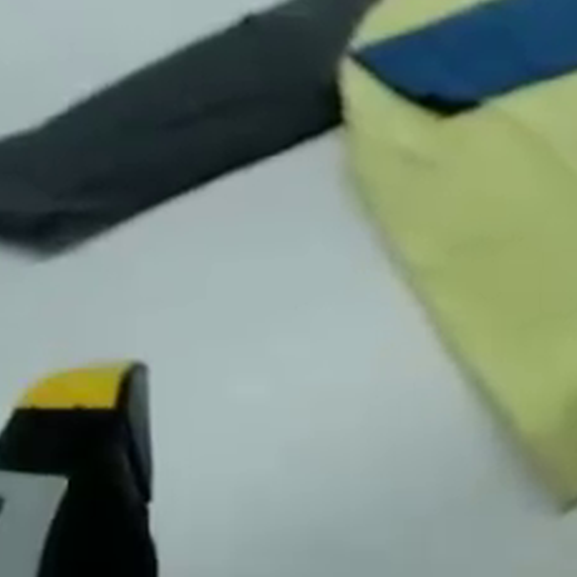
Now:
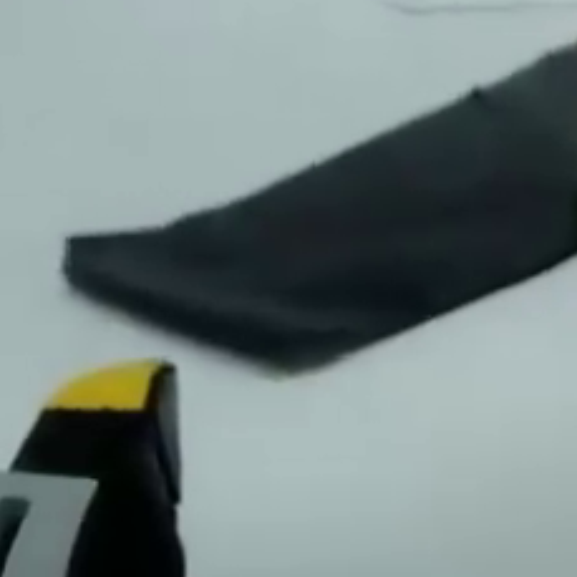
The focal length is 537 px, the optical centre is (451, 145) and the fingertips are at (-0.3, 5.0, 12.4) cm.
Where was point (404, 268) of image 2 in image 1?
[158, 158]
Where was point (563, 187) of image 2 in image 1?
[309, 83]
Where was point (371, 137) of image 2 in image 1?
[152, 61]
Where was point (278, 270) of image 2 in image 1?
[60, 172]
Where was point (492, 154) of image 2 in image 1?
[249, 63]
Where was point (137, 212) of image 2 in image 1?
out of view
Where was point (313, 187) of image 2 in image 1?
[99, 107]
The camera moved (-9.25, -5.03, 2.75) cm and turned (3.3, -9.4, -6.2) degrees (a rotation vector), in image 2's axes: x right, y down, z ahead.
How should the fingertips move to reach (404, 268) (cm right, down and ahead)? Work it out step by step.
Match in image 1: (158, 158)
Lens distortion: too large to triangulate
Depth by eye ≈ 25.2 cm
Right of the camera ≈ -2.3 cm
Down from the camera ≈ 5.9 cm
From the fingertips = (right, down, depth) − fingertips = (-2.3, 5.9, 25.2) − (-0.3, 5.0, 12.4) = (-2.0, 0.9, 12.8) cm
If I closed now, would that point be between the fingertips? no
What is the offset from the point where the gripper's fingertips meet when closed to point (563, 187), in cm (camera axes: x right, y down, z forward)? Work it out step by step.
Match in image 1: (309, 83)
Lens distortion: small
Without the rotation = (309, 83) rotated by (-3.3, 9.4, 6.2) degrees = (406, 106)
Shift in x = 406 − 563 = -157 px
Pixels from centre = 406 − 451 = -45 px
Depth = (focal length × move right − pixels from centre × move ahead) / shift = (537 × (-9.25) − (-45) × 2.75) / (-157) = (-4967.25 − (-123.75)) / (-157) = -4843.5 / (-157) = 30.9 cm
Right of the camera = (x − centre x) × depth / focal length = (563 − 451) × 30.9 / 537 = 6.4 cm
Down from the camera = (y − centre y) × depth / focal length = (187 − 145) × 30.9 / 537 = 2.4 cm
From the fingertips = (right, down, depth) − fingertips = (6.4, 2.4, 30.9) − (-0.3, 5.0, 12.4) = (6.7, -2.6, 18.5) cm
If I closed now, would that point be between the fingertips? no
